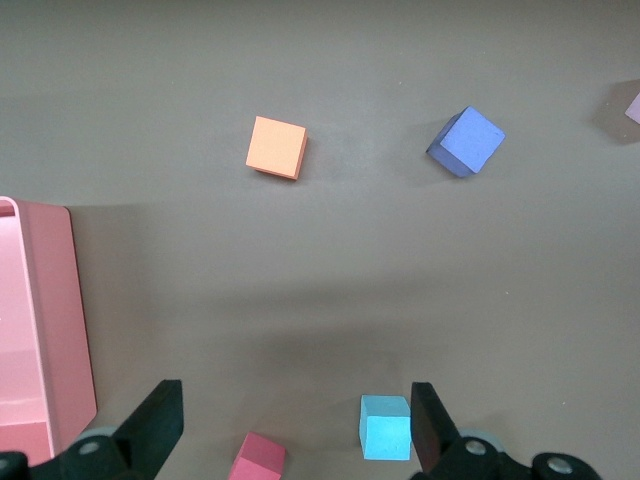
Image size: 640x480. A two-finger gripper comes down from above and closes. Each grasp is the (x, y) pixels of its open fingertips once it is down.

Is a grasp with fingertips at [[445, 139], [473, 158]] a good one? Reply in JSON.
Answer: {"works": false, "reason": "too_narrow"}

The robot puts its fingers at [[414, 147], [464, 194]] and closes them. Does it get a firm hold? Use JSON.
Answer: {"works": false, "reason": "slips"}

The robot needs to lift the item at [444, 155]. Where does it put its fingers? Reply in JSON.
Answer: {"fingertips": [[434, 125], [487, 167]]}

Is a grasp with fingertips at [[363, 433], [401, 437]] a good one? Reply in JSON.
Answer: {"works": false, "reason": "too_narrow"}

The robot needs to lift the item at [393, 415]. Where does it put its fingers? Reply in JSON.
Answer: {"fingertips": [[354, 424], [409, 425]]}

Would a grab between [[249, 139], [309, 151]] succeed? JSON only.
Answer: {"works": true}

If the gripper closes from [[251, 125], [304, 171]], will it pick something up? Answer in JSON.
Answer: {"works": true}

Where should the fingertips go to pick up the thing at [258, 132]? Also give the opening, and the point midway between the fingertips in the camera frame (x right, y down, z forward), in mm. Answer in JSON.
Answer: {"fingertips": [[246, 142], [309, 158]], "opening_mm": 80, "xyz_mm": [-56, -116, 481]}

